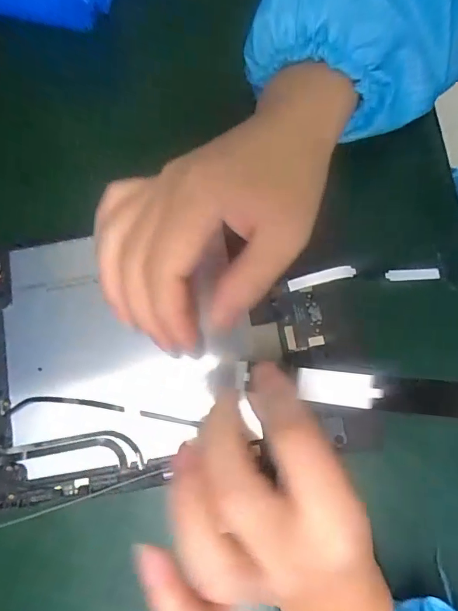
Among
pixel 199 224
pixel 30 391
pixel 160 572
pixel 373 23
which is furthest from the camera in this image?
pixel 30 391

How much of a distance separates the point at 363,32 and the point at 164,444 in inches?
9.35

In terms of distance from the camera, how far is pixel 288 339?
25.4 cm

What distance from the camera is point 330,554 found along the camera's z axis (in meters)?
0.163

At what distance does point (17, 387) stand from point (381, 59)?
26.2 centimetres

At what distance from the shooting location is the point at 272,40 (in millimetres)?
245

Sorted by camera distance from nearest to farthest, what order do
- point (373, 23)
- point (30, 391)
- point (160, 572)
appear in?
point (160, 572), point (373, 23), point (30, 391)

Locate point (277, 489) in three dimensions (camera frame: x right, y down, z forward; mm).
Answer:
(17, 67, 163)

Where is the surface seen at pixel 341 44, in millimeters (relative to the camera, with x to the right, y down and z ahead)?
(55, -130, 224)

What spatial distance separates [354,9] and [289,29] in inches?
1.29

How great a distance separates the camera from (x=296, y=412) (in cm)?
17.9

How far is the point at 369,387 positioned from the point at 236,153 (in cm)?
12.4

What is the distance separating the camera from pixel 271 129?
0.223 m

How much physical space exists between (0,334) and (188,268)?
0.137m

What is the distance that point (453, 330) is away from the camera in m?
0.304

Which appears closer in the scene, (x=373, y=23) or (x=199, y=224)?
(x=199, y=224)

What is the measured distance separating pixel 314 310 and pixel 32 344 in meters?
0.165

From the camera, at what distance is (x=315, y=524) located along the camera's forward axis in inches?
6.37

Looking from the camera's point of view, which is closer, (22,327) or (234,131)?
(234,131)

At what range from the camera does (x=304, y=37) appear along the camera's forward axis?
0.236 metres

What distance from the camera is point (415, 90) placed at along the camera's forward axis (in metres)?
0.246

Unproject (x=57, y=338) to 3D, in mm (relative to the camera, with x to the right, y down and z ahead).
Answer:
(-103, 20, 258)

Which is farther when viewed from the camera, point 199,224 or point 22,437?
point 22,437
